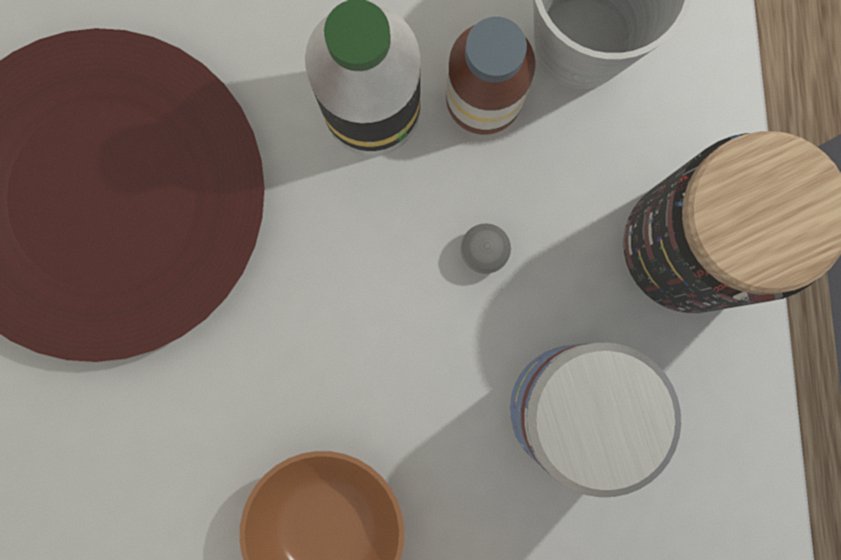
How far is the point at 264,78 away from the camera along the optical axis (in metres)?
0.629

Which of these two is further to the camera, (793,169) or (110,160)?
(110,160)

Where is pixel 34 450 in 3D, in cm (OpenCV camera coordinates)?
(-22.3, 9.9, 61.2)

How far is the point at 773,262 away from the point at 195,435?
13.17 inches

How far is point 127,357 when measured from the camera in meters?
0.602

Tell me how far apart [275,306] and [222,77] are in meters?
0.140

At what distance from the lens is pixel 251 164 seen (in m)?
0.611

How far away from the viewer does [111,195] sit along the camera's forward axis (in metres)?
0.619

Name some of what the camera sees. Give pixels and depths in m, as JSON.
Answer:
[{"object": "bottle", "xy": [365, 77], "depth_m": 0.499}, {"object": "plate", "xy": [119, 194], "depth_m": 0.619}]

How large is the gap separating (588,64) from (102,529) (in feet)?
1.234

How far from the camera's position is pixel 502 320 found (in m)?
0.618

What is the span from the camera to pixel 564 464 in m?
0.502

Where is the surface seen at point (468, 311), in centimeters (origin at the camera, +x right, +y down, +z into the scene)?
(2.8, 1.8, 61.8)

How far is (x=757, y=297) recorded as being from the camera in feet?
1.609

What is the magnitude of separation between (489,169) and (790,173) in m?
0.195

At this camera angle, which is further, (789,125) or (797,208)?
(789,125)

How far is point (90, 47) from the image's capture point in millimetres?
617

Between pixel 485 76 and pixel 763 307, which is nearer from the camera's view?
pixel 485 76
